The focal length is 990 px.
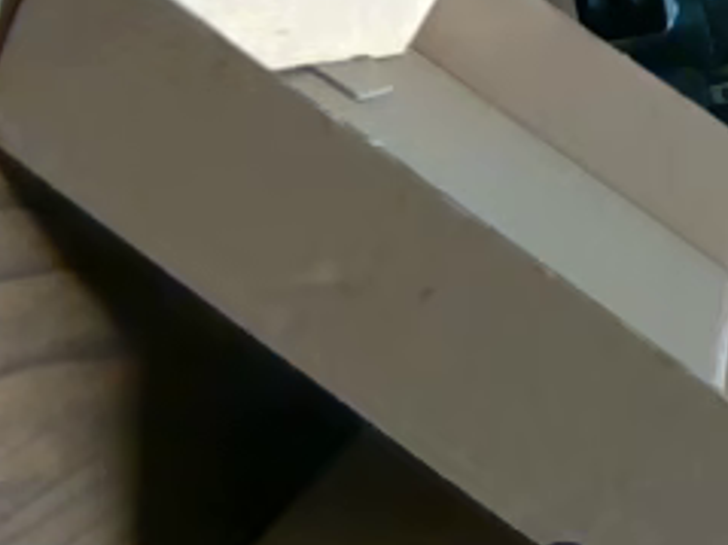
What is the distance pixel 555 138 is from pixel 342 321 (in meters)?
0.187

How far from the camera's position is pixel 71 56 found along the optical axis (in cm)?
15.9

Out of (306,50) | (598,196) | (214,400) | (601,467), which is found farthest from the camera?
(598,196)

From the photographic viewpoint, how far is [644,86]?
12.03 inches

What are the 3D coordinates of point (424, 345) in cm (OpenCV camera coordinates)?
(0.9, 1.1, 14.6)

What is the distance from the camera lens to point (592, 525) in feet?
0.465

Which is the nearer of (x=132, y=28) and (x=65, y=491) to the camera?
(x=132, y=28)

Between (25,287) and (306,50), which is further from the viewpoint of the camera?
(306,50)

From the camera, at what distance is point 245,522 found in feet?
0.734

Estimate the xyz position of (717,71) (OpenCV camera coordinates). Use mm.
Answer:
(167, -95, 450)

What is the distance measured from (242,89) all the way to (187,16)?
0.014 m

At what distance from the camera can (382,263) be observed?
0.479ft

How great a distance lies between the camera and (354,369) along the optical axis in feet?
0.500

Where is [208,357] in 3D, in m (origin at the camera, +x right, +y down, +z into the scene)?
(-0.033, 0.018, 0.221)

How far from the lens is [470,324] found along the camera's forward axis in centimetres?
14.2

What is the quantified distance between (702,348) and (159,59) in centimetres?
15.4

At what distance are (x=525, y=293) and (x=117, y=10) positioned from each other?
0.075 metres

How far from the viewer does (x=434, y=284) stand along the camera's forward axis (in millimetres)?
143

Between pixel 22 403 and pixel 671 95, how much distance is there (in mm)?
216

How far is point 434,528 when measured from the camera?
208mm

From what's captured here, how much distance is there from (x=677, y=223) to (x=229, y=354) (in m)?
0.158

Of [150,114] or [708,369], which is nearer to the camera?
[150,114]

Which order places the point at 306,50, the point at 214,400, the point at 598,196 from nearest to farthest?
the point at 214,400, the point at 306,50, the point at 598,196
